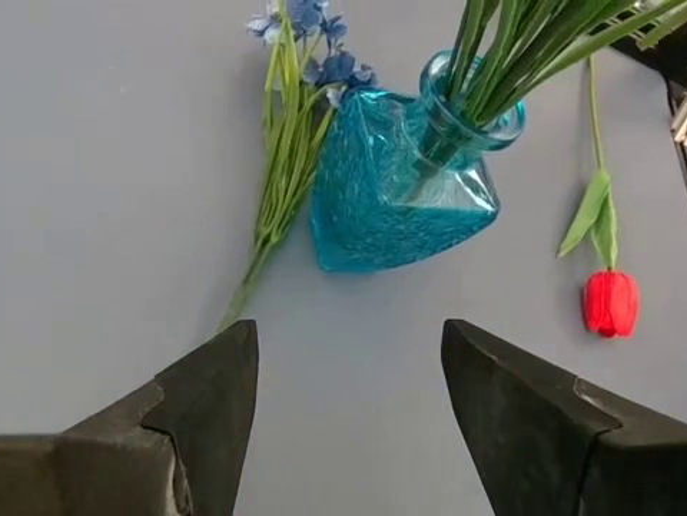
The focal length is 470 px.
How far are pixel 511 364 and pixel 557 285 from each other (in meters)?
0.295

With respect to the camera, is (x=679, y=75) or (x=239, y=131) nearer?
(x=239, y=131)

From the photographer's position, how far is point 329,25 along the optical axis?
28.9cm

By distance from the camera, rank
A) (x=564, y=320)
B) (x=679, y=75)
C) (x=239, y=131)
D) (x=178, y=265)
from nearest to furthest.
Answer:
(x=178, y=265), (x=239, y=131), (x=564, y=320), (x=679, y=75)

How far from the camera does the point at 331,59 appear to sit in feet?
0.958

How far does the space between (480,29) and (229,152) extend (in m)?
0.169

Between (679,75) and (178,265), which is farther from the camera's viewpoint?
(679,75)

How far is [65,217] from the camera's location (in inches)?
8.80

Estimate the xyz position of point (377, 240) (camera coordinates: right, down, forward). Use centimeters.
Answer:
(1.5, -0.8, 22.0)

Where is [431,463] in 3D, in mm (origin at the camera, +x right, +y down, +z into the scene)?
(47, 110, 251)

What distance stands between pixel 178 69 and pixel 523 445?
0.295 m

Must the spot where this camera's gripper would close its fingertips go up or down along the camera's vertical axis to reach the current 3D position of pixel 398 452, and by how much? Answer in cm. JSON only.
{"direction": "down", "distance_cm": 8.2}

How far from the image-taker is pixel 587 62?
0.518 m

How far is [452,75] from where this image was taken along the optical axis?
6.83 inches

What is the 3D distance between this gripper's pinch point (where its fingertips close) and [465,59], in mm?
113

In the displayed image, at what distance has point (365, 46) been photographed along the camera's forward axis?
376mm

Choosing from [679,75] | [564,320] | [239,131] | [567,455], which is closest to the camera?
[567,455]

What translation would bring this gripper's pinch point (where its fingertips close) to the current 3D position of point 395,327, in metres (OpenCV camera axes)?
(0.029, 0.021, 0.168)

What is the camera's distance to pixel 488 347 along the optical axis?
0.296 ft

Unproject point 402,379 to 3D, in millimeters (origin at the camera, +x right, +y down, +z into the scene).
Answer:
(33, 69, 265)

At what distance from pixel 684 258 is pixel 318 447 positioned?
385 millimetres

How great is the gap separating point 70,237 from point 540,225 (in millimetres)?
324

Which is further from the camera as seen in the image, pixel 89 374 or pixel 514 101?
pixel 89 374

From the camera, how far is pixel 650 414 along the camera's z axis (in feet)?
0.218

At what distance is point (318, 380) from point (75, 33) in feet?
0.828

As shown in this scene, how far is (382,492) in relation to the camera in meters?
0.234

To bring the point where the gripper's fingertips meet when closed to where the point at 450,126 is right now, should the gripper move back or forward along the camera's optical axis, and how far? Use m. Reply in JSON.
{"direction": "forward", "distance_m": 0.074}
